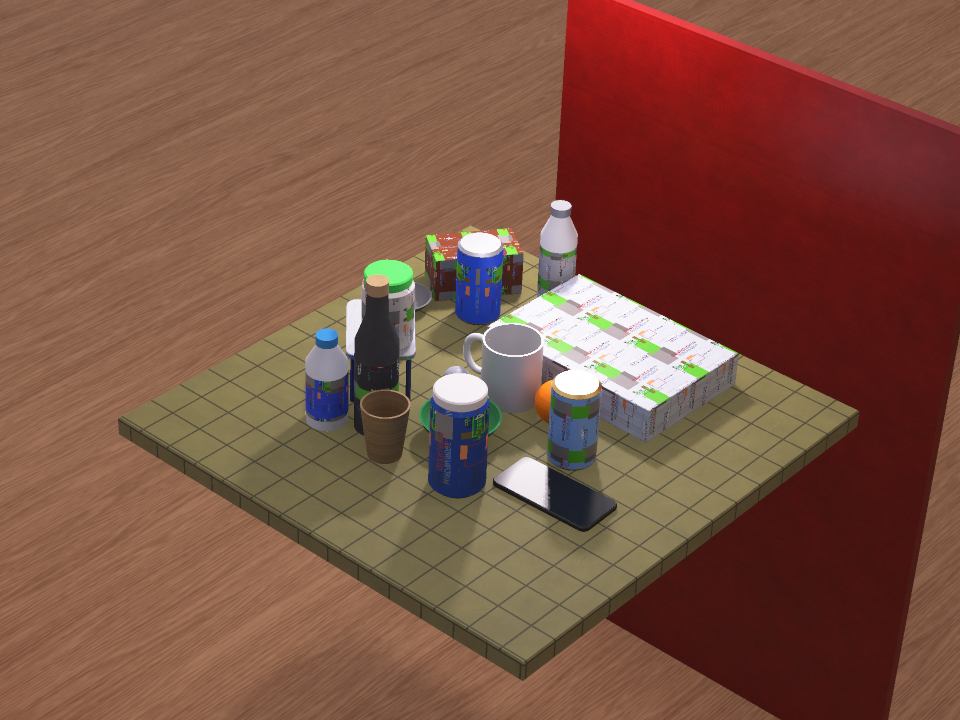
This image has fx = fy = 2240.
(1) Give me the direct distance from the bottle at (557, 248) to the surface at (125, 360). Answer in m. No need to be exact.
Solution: approximately 1.7 m
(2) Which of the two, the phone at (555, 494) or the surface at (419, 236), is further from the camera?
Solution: the surface at (419, 236)
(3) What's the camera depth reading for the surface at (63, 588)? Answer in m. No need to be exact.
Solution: approximately 4.0 m
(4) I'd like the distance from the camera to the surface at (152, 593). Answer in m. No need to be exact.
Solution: approximately 4.0 m
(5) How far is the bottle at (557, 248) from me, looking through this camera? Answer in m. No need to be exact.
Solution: approximately 3.2 m
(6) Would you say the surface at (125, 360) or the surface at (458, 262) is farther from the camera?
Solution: the surface at (125, 360)
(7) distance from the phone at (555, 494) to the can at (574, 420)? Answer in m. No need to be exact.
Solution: approximately 0.1 m
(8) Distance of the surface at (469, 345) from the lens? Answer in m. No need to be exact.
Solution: approximately 3.1 m
